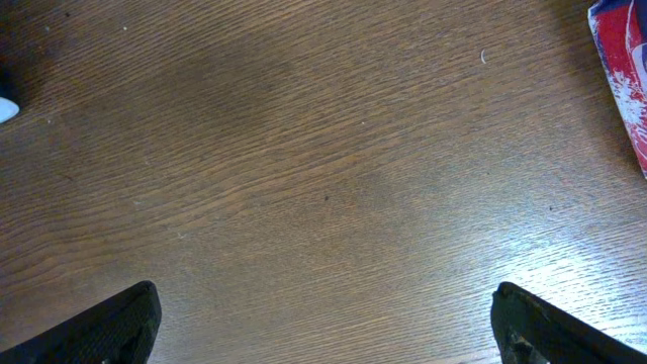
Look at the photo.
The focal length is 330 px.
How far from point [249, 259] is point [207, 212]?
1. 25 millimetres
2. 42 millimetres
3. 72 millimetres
2
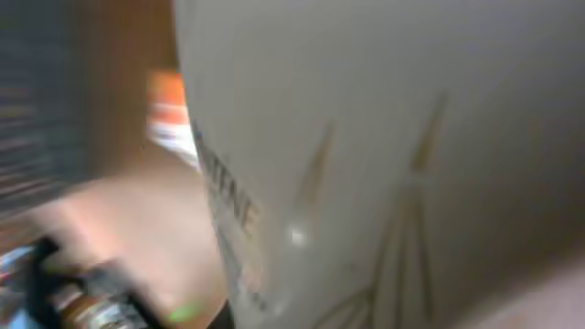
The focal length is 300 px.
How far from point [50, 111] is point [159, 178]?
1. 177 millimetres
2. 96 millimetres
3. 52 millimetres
1
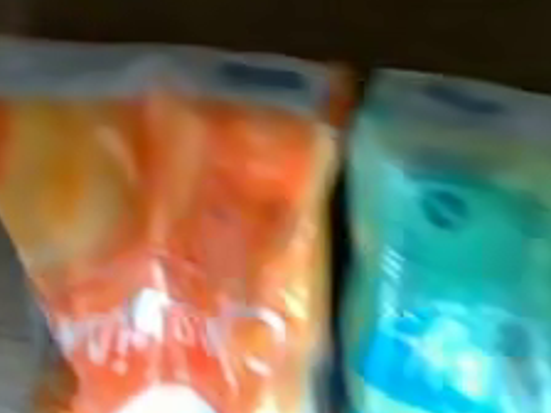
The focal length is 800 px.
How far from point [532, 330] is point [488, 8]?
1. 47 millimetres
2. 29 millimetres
1
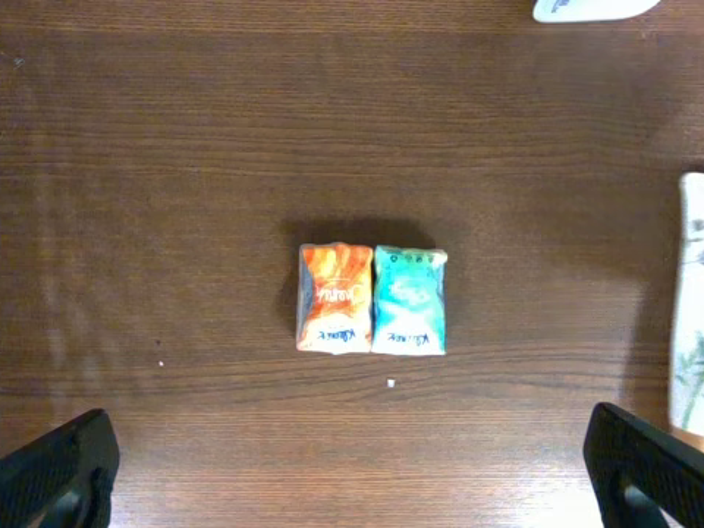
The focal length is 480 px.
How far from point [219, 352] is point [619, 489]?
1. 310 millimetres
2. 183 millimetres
1
